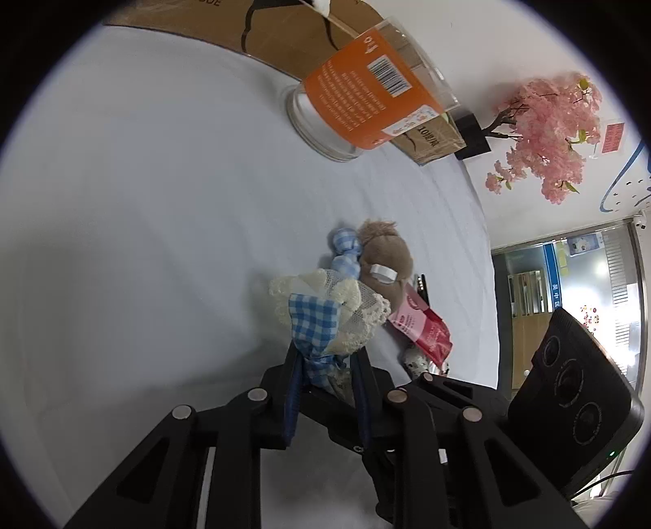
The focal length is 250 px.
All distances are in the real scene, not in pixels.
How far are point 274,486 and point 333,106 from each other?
0.234 m

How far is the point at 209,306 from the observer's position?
0.339 feet

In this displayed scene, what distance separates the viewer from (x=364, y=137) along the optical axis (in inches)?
6.10

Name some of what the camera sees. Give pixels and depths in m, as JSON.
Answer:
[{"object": "checked blue bow", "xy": [322, 322], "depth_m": 0.099}, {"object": "white cloth", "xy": [163, 203], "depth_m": 0.093}]

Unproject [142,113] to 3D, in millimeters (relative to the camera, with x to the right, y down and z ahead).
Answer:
(-99, -89, 83)

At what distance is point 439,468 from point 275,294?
0.094 meters

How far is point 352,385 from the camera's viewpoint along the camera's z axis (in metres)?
0.098

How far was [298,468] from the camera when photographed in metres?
0.114

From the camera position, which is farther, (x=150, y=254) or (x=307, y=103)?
(x=307, y=103)

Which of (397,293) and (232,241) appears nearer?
(232,241)

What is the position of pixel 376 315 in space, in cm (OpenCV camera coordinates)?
(2.1, 1.5, 10.5)

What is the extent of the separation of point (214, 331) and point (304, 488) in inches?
4.36

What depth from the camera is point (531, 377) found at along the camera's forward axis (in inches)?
4.18

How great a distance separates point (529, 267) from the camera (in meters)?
1.758

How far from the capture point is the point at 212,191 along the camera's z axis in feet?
0.367

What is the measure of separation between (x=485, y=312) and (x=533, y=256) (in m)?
2.066

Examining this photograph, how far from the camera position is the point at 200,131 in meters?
0.109

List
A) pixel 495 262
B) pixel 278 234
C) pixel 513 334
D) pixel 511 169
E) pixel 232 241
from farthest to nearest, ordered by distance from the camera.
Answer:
pixel 495 262 → pixel 513 334 → pixel 511 169 → pixel 278 234 → pixel 232 241
